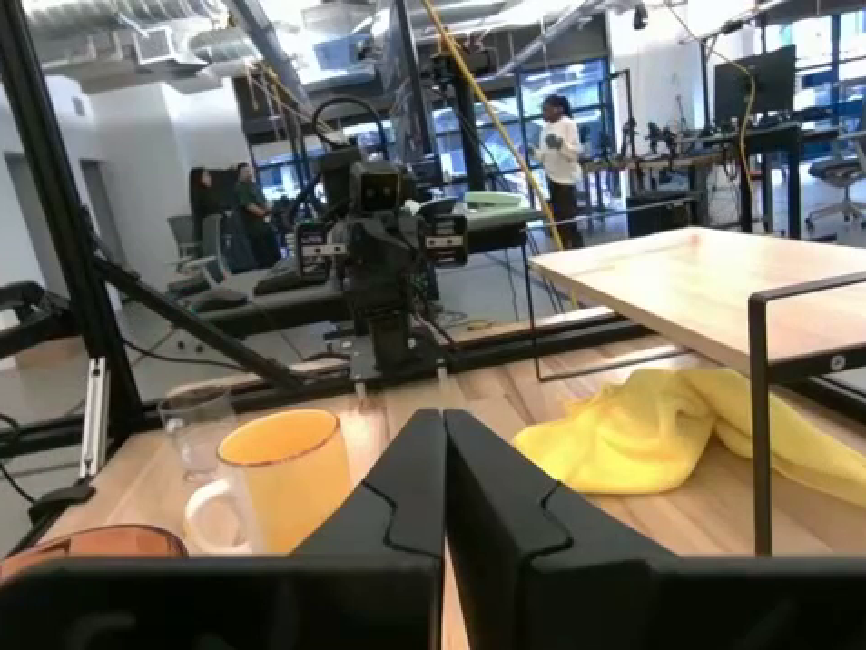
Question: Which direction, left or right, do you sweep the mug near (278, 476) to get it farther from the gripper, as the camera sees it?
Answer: left

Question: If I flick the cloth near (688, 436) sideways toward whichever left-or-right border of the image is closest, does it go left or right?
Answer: right

